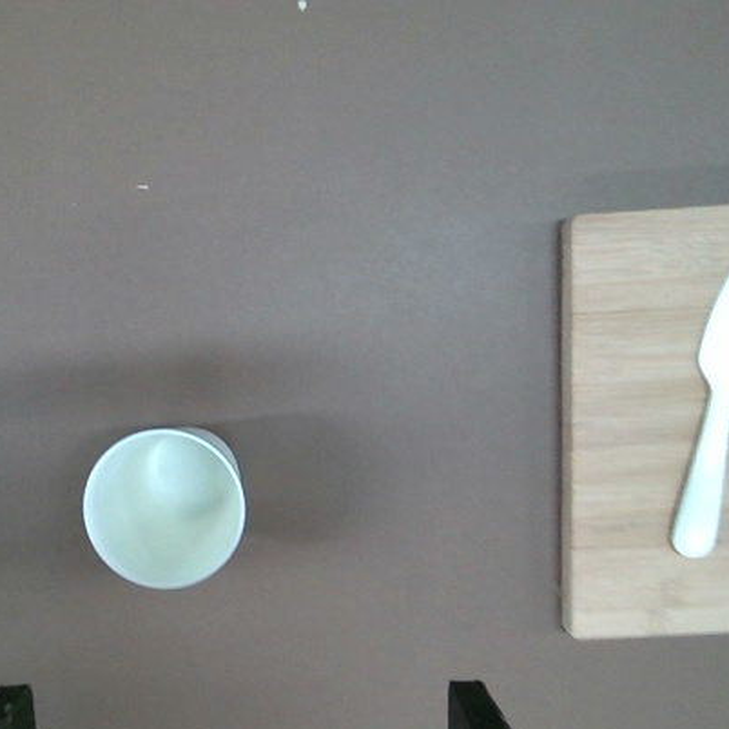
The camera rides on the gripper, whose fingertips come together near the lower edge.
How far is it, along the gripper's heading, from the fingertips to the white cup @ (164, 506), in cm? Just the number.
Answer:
24.4
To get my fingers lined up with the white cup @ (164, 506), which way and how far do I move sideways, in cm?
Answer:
left 5.8
